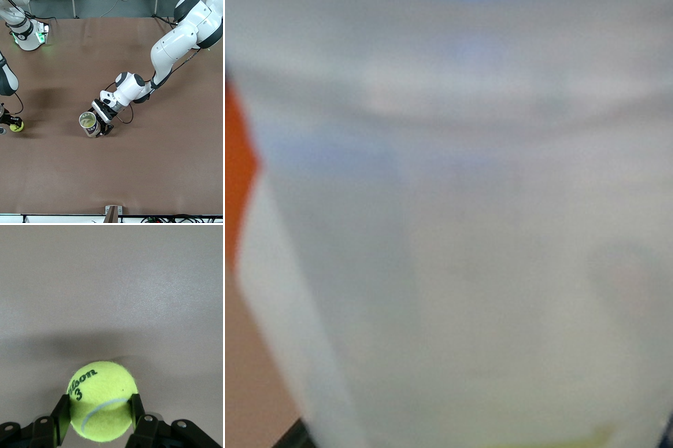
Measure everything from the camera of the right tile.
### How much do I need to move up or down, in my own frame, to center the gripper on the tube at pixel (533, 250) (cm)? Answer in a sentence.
According to the wrist camera, the tube at pixel (533, 250) sits relative to the claw's center line at 6.2 centimeters up.

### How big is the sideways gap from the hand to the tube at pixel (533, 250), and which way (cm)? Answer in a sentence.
For the fingers to line up with the tube at pixel (533, 250), the hand should shift 1.3 centimeters right.

